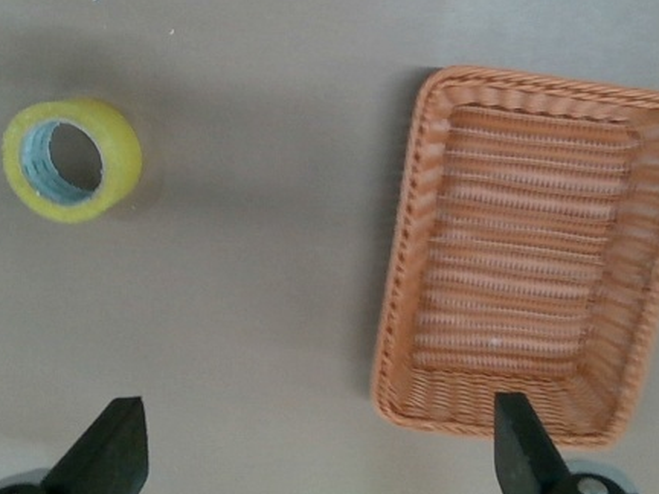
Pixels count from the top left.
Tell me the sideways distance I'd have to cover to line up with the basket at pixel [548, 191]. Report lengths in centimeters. 18.9 cm right
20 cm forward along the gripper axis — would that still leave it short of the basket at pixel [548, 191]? yes
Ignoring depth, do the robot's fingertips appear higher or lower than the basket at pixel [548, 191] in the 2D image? lower
